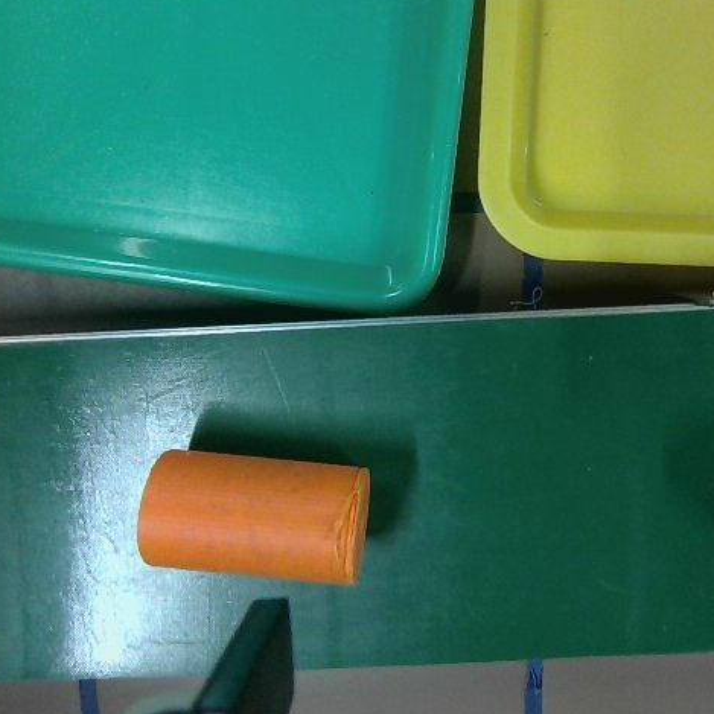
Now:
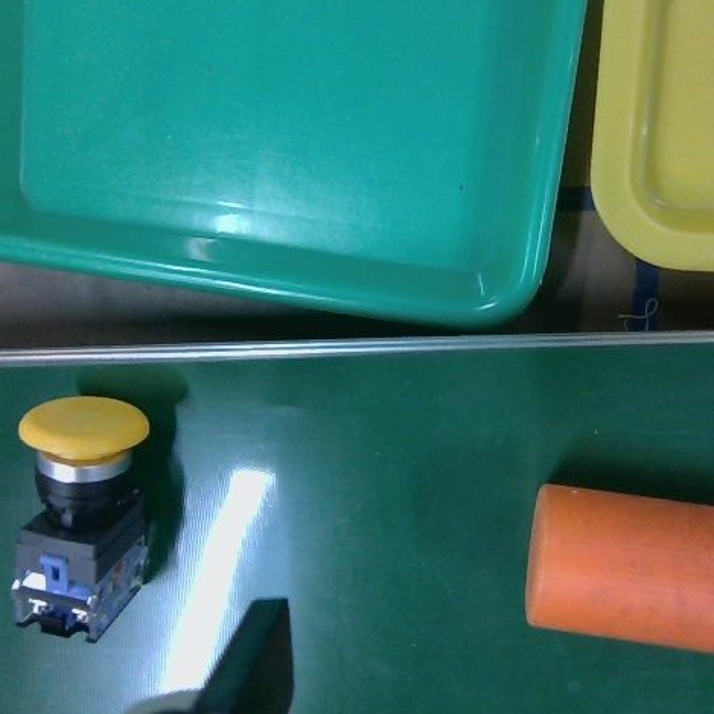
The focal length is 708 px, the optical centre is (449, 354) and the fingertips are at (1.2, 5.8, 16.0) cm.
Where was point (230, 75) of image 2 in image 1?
[166, 93]
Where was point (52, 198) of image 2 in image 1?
[2, 204]
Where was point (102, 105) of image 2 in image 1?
[48, 120]
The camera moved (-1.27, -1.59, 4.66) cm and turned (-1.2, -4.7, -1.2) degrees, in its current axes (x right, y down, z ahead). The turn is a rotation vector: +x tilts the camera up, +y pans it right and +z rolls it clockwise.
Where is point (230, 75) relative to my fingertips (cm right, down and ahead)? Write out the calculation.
Match in image 1: (166, 93)
Lens distortion: small
Without the rotation = (166, 93) rotated by (1.2, 4.7, 1.2) degrees = (235, 79)
Disparity in x = 235 - 230 = 5 px, too small to triangulate
Depth by eye ≈ 29.2 cm
Right of the camera = (x - centre x) * depth / focal length = (230 - 449) * 29.2 / 708 = -9.0 cm
Down from the camera = (y - centre y) * depth / focal length = (75 - 354) * 29.2 / 708 = -11.5 cm
From the fingertips = (right, down, depth) - fingertips = (-9.0, -11.5, 29.2) - (1.2, 5.8, 16.0) = (-10.2, -17.3, 13.2) cm
Is that point where the fingertips would close? no
